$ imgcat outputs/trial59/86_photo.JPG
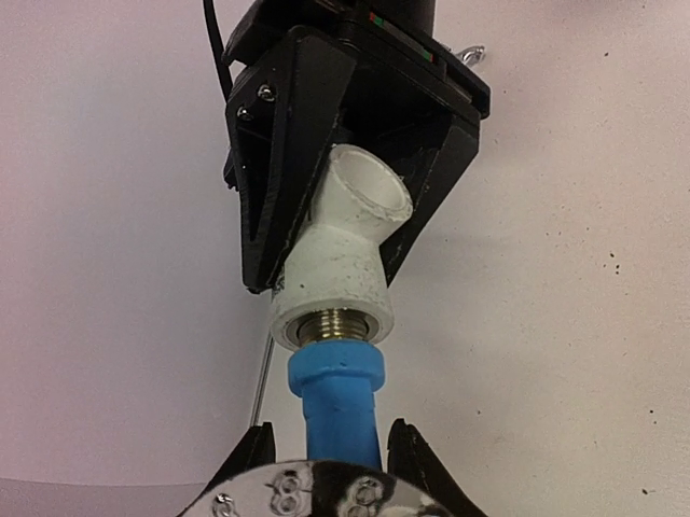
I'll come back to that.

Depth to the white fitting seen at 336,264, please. approximately 0.104 meters
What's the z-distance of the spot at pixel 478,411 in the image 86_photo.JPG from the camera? approximately 0.314 meters
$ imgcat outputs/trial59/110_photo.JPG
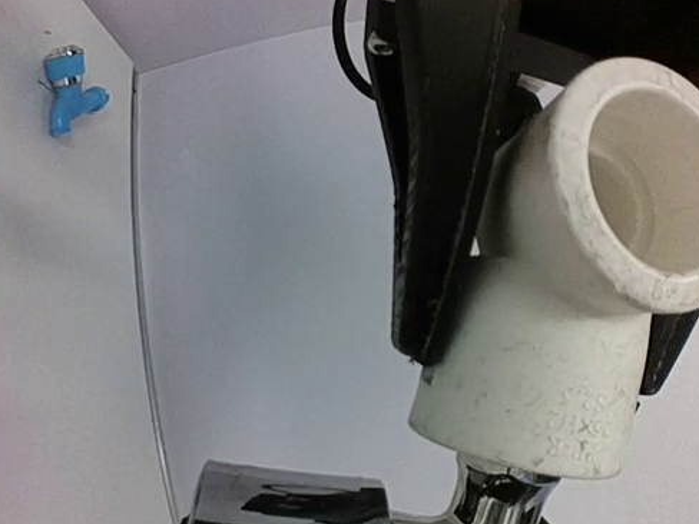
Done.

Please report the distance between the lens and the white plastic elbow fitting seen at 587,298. approximately 0.057 meters
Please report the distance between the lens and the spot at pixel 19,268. approximately 0.331 meters
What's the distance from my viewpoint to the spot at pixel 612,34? approximately 0.090 meters
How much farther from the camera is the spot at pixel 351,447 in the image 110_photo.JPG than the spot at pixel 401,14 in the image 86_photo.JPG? 0.423 meters
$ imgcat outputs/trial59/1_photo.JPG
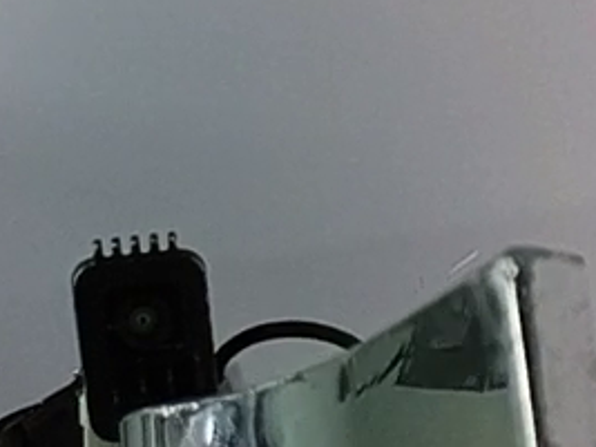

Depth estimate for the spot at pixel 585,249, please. approximately 0.605 meters
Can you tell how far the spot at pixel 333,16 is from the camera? approximately 0.585 meters
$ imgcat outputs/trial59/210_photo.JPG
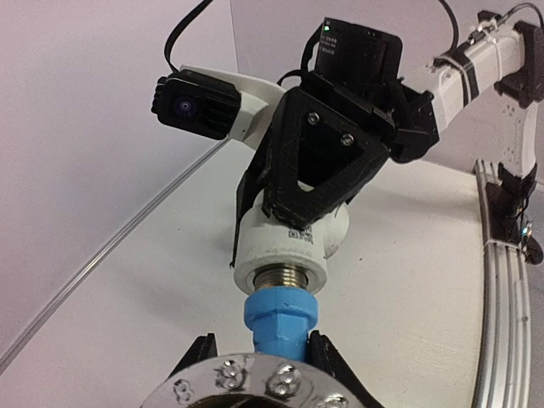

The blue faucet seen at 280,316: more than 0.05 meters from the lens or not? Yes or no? yes
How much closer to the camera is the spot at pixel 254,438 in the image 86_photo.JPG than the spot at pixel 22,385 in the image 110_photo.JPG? 0.222 meters
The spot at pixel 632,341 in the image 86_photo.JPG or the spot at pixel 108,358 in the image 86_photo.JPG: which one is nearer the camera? the spot at pixel 632,341 in the image 86_photo.JPG
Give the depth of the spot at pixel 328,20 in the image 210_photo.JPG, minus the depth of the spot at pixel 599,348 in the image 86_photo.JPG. -0.042 meters
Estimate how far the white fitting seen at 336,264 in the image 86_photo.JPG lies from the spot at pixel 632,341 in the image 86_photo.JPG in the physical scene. approximately 0.273 meters
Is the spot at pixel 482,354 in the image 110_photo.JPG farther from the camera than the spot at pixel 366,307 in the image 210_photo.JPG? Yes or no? no
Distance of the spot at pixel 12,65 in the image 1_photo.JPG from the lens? approximately 0.576 meters
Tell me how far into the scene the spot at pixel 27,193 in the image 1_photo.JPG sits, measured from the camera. approximately 0.582 meters
